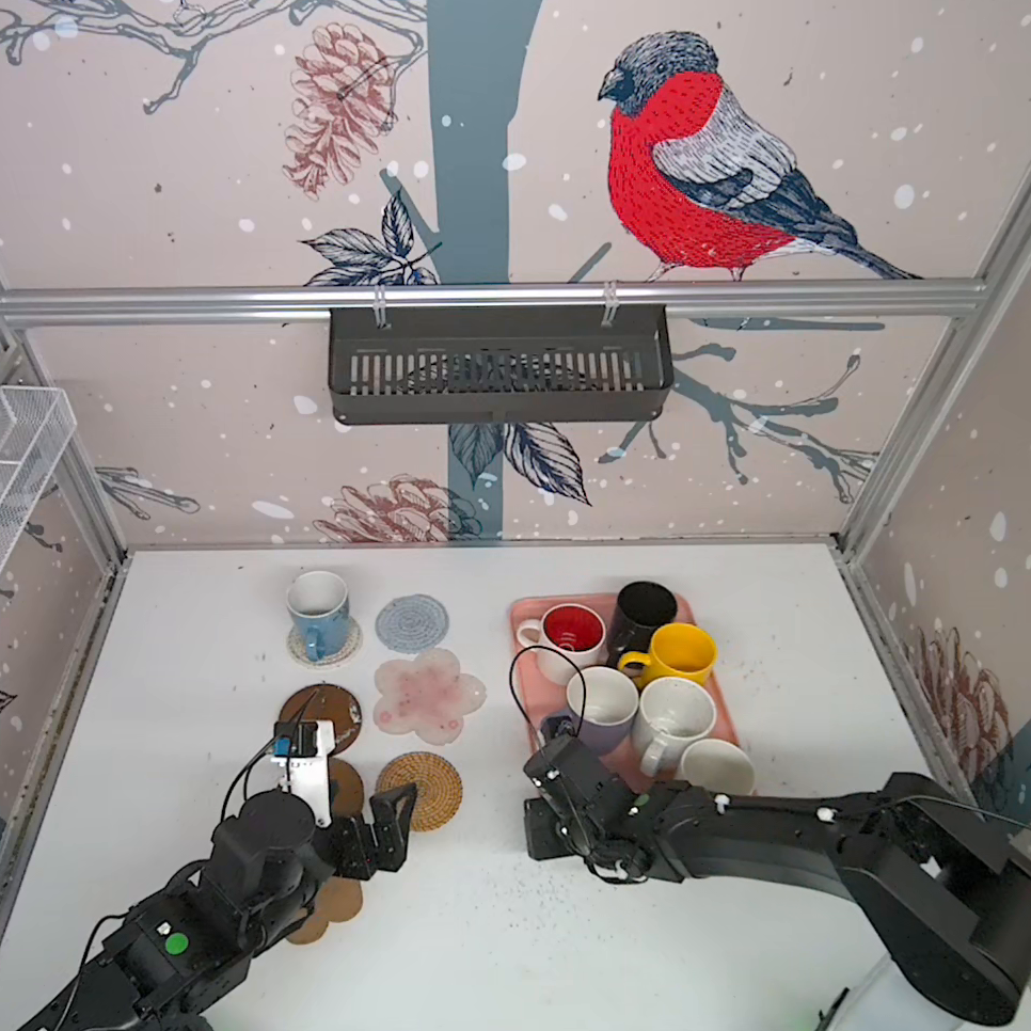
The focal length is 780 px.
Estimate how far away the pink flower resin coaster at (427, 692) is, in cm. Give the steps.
True span: about 14.8 cm
Edges: (375, 679), (479, 706)
Apparent span = sqrt((479 - 375)^2 + (706 - 679)^2) = 107 px
Distance from the camera = focal length * true span / apparent span = 780 * 14.8 / 107 = 107.9 cm
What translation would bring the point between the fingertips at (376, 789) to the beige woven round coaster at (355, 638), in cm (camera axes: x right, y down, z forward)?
-5.9, -13.7, 34.9
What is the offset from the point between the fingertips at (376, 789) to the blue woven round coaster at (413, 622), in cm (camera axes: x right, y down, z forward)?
2.3, -16.0, 35.7
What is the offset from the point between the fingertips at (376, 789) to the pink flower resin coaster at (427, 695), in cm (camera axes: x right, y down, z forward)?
4.5, -6.2, 28.3
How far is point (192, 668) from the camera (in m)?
1.08
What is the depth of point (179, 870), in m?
0.59
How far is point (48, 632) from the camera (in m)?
1.14
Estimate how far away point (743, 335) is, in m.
1.01
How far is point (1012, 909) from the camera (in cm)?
47.3
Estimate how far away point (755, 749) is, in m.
1.00
